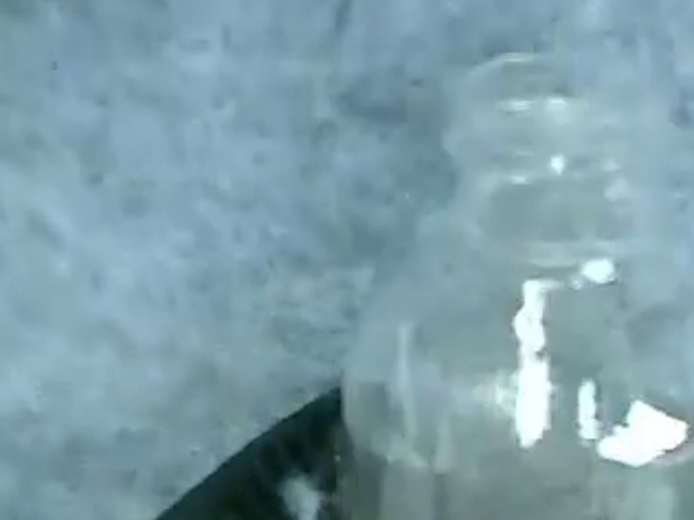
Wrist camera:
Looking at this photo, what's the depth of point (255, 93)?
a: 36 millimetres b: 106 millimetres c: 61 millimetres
b
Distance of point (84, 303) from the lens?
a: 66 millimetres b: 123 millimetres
b
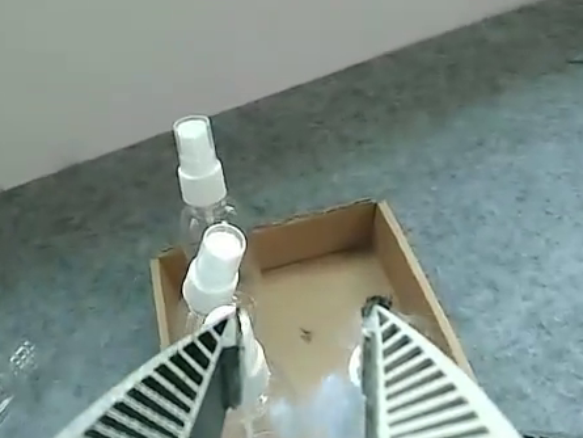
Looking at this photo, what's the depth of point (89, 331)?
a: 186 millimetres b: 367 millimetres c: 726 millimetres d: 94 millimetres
b
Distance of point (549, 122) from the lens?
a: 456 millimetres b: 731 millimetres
a
